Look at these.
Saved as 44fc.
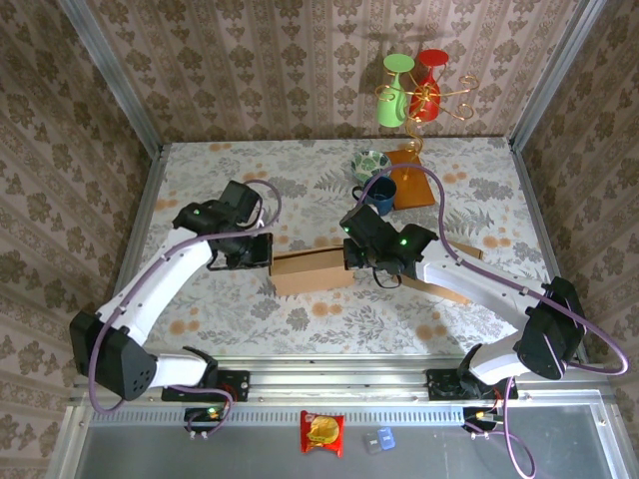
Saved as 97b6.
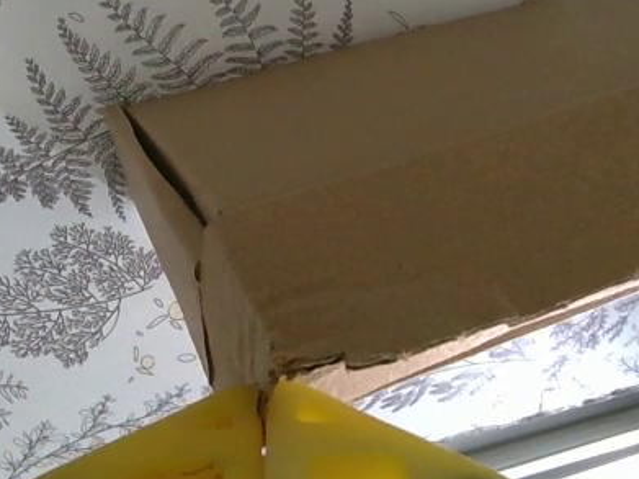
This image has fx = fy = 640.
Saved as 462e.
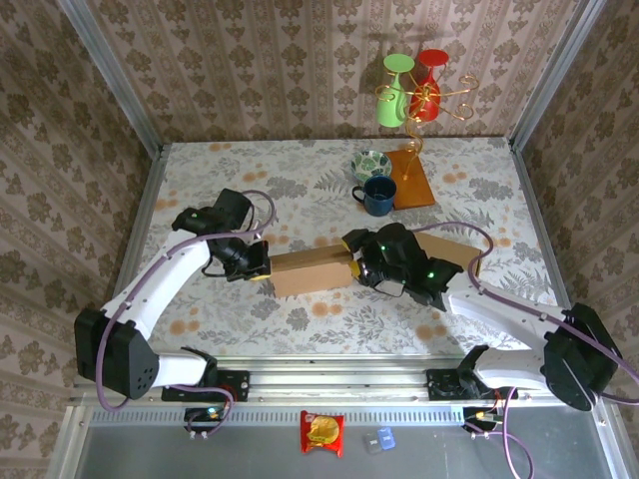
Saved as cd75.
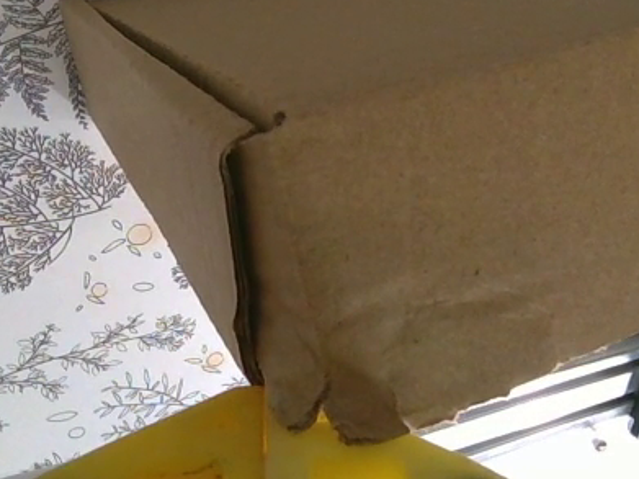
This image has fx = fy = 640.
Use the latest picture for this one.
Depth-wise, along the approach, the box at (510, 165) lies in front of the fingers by 0.3 inches.
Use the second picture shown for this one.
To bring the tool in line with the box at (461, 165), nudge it right.
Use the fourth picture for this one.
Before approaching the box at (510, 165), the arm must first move 1.3 inches right and 1.5 inches up.
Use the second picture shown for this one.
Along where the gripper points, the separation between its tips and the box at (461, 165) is 1.5 inches.
